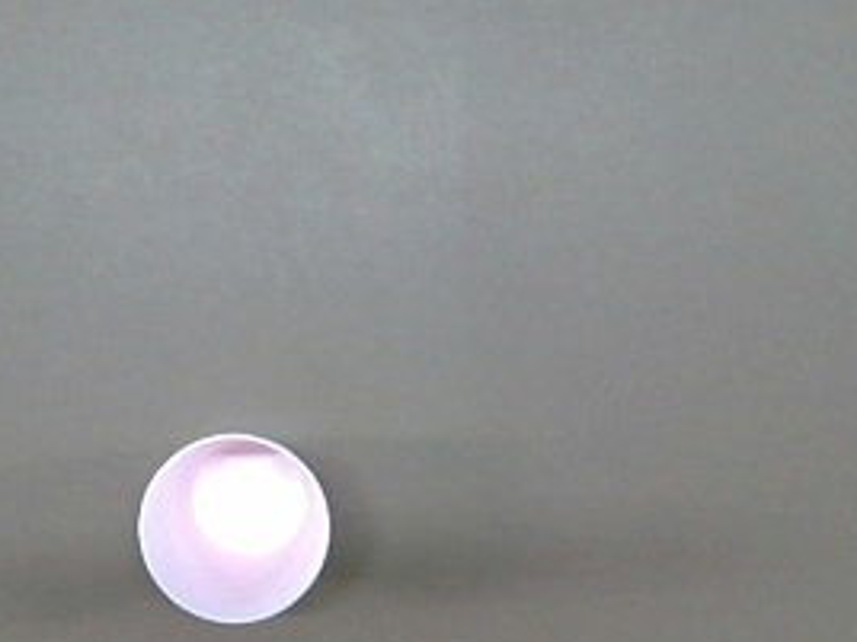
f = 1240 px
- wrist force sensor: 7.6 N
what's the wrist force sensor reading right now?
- The wrist force sensor reads 7.6 N.
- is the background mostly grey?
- Yes, mostly grey
- Would a 0.04 m slot accommodate the cup at (x=235, y=525) widthwise? (Y/N)
- N
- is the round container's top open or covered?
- Its top is open.
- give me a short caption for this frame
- White cup on a grey surface
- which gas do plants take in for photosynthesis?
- Carbon dioxide
